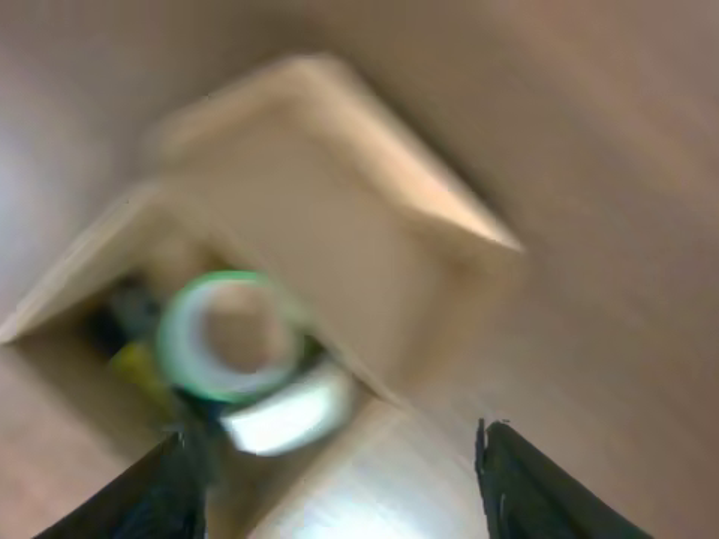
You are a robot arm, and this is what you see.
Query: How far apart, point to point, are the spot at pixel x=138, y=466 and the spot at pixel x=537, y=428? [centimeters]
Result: 37.7cm
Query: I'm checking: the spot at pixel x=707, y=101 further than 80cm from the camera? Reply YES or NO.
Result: NO
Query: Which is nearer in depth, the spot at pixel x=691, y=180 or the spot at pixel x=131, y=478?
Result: the spot at pixel x=131, y=478
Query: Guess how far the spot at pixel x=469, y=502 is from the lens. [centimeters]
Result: 39.1cm
